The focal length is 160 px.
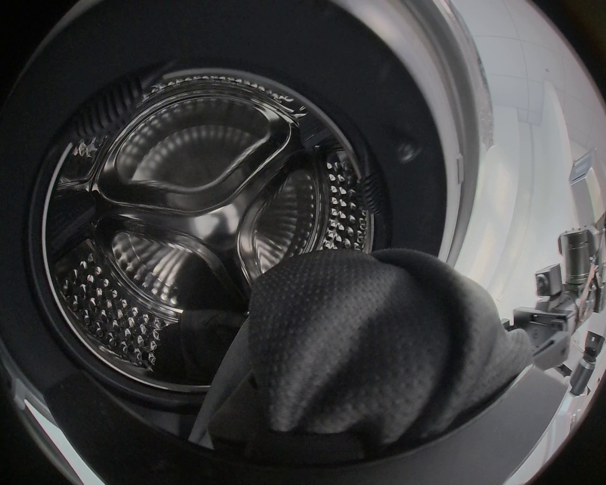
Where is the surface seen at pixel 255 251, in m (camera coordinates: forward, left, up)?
(0.347, 0.101, -0.020)

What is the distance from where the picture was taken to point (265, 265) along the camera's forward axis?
0.377 m

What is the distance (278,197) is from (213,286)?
239 mm

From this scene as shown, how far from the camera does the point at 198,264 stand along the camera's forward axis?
0.293m

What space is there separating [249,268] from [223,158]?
233 millimetres

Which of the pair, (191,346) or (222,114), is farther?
(222,114)

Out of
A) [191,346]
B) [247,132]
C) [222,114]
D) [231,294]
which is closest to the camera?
[191,346]

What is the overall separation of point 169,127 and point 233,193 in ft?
0.580

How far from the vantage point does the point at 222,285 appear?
330 mm

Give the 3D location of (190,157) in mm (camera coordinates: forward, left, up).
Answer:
(234, 198, 150)

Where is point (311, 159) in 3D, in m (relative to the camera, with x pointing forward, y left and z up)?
(0.353, -0.022, 0.190)

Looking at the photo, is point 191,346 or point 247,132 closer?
point 191,346

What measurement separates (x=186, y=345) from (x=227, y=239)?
201 mm

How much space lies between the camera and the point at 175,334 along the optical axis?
0.691ft

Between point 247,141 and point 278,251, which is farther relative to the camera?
point 278,251

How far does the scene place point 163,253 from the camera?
0.255 m

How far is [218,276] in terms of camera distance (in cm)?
32.0

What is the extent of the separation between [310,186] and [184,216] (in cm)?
28.0

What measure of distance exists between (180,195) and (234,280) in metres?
0.206

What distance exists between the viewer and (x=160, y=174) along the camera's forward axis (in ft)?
0.703

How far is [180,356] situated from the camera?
0.178m

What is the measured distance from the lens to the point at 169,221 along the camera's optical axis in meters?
0.239

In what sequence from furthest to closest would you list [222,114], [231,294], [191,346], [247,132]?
[231,294]
[247,132]
[222,114]
[191,346]
